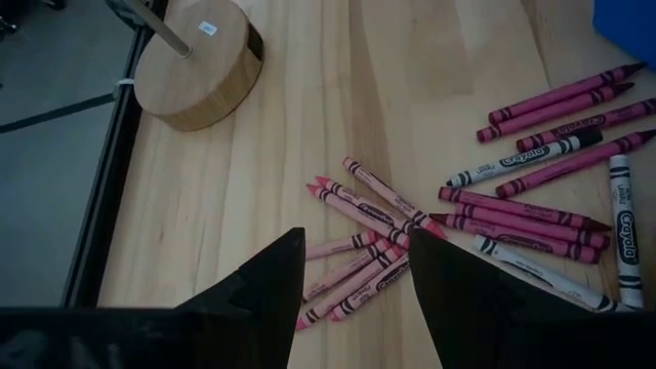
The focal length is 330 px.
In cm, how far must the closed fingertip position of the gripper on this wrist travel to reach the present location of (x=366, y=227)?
12.8

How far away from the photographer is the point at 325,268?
236 mm

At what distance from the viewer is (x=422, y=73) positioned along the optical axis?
0.26 metres

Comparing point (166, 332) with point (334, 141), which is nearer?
point (166, 332)

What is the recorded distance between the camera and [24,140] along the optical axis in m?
2.14

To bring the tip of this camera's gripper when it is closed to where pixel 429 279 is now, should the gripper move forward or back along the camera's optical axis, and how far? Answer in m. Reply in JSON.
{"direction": "back", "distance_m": 0.021}

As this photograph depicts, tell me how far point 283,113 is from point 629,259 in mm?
258

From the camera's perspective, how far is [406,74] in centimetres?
26.7

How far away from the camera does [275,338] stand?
0.226ft

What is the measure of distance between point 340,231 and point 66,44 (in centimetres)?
310.1

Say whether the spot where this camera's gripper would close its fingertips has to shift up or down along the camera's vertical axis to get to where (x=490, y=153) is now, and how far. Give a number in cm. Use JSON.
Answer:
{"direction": "up", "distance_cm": 4.2}

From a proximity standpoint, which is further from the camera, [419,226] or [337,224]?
[337,224]

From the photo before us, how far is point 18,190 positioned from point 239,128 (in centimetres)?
243.3

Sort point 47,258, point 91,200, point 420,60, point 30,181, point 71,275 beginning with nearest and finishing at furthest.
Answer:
point 420,60 < point 71,275 < point 91,200 < point 47,258 < point 30,181

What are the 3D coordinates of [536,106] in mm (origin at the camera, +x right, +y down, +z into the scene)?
(135, -53, 215)

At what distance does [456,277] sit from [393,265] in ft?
0.47

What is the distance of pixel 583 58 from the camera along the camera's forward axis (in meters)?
0.22

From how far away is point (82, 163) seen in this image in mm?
1826

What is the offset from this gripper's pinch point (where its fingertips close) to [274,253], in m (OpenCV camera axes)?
(-0.024, -0.002, -0.025)

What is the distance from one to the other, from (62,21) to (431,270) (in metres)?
3.52

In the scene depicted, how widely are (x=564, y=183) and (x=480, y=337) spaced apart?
17.6 centimetres

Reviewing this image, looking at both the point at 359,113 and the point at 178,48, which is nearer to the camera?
the point at 359,113

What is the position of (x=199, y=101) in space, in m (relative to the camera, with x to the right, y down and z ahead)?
(-0.119, -0.077, 0.300)

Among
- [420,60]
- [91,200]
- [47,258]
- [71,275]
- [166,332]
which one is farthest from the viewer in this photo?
[47,258]

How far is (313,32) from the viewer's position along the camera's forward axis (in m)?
0.32

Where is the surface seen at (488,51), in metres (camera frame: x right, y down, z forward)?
(0.119, -0.102, 0.247)

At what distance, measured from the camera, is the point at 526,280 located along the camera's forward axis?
0.618ft
